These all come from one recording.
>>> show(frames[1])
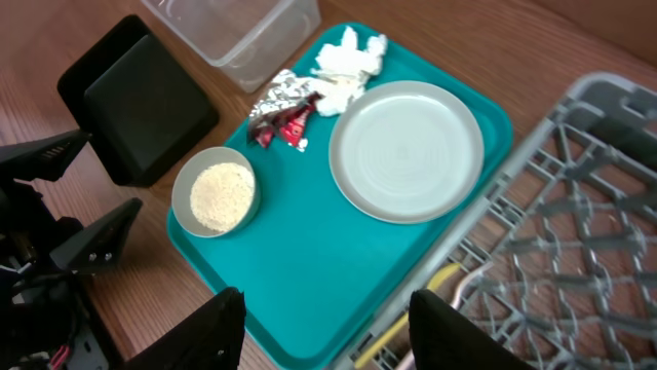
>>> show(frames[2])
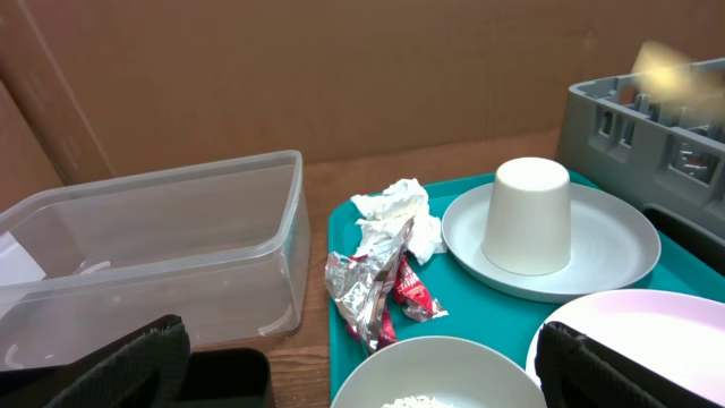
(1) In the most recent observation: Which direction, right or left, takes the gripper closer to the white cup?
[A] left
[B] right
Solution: [B] right
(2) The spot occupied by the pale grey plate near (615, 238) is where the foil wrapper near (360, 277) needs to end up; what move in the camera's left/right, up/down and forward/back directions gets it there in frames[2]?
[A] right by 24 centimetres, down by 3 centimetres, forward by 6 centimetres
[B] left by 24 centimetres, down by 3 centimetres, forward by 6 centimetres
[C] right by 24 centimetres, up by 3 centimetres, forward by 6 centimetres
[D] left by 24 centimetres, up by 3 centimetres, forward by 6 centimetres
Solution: [C] right by 24 centimetres, up by 3 centimetres, forward by 6 centimetres
